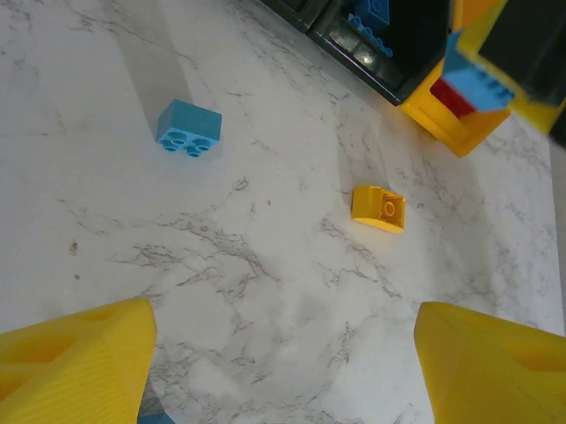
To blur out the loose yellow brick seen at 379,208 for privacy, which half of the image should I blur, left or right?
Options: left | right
right
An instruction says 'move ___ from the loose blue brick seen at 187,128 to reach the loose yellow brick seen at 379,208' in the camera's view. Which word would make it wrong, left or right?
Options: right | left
left
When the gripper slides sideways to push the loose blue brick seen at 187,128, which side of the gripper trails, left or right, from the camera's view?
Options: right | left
right
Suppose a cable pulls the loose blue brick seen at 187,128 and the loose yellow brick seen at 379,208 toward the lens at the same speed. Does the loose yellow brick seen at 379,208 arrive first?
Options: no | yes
no
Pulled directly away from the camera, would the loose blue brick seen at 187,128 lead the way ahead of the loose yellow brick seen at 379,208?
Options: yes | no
no
